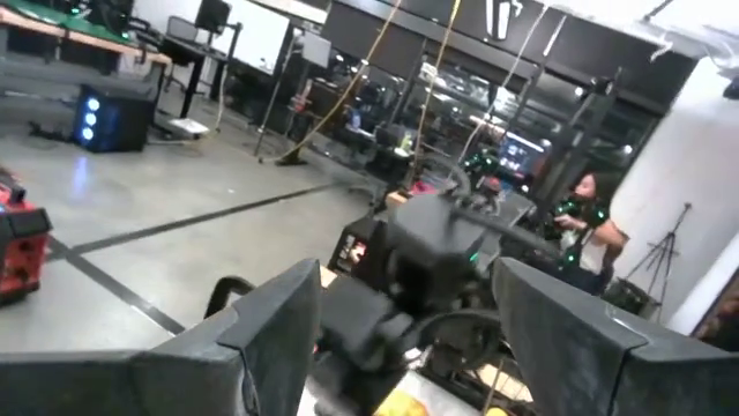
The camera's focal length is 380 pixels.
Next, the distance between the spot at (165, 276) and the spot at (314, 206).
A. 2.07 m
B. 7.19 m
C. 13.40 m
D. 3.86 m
A. 2.07 m
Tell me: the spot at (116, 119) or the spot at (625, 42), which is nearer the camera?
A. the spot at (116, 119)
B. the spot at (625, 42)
A. the spot at (116, 119)
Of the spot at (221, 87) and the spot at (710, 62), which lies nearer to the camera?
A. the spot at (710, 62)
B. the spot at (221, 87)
A. the spot at (710, 62)
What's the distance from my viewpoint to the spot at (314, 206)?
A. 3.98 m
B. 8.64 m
A. 3.98 m
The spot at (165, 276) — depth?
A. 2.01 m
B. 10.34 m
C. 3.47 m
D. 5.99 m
A. 2.01 m
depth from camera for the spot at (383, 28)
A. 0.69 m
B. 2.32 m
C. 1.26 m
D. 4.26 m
D. 4.26 m
